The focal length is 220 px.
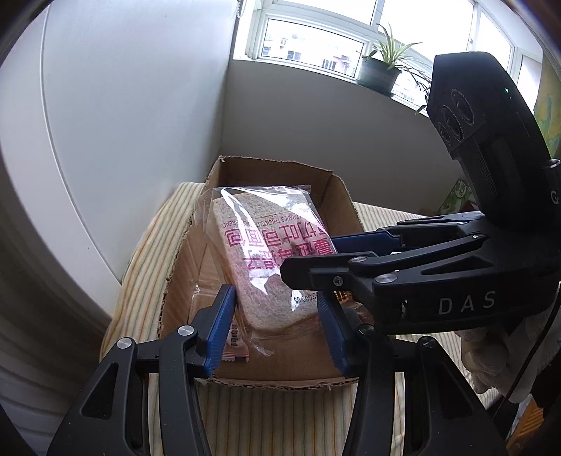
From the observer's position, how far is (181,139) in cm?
30.5

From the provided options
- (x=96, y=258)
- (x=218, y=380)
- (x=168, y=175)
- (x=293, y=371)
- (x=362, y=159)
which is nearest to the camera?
(x=218, y=380)

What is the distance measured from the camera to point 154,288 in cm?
18.5

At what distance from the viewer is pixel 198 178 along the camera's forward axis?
1.544 ft

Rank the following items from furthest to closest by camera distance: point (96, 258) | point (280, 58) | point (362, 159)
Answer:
point (280, 58), point (362, 159), point (96, 258)

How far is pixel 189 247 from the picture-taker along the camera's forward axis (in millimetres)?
176

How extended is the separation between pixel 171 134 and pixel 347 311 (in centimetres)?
30.9

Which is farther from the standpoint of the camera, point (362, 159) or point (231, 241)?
point (362, 159)

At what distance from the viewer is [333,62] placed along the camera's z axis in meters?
1.046

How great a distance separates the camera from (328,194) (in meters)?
0.301

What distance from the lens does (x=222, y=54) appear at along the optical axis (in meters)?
0.395

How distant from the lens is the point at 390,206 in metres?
0.906

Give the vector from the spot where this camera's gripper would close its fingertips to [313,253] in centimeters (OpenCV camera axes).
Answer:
(2.5, -2.1, 0.8)

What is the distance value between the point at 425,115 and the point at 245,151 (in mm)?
707

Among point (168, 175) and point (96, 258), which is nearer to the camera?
point (96, 258)

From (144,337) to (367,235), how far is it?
7.98 inches

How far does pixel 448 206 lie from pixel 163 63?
1.231 metres

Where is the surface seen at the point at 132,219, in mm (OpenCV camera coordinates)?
(-155, -14, 195)

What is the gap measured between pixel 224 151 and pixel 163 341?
0.730 metres

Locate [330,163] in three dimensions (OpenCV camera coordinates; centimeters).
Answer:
(20.0, -25.6, 75.1)

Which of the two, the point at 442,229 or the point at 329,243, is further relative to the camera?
the point at 329,243

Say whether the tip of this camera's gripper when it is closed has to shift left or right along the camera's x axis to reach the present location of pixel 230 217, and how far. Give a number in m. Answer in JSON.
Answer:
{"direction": "left", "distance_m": 0.029}

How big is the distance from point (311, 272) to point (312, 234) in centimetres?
4.9

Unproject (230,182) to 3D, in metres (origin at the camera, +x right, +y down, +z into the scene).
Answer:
(-0.065, -0.071, 0.294)

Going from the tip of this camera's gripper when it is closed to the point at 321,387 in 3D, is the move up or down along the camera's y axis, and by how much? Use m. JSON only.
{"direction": "down", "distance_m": 0.057}

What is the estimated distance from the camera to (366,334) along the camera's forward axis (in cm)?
6.9

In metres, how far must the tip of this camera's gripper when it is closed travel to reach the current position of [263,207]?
0.055
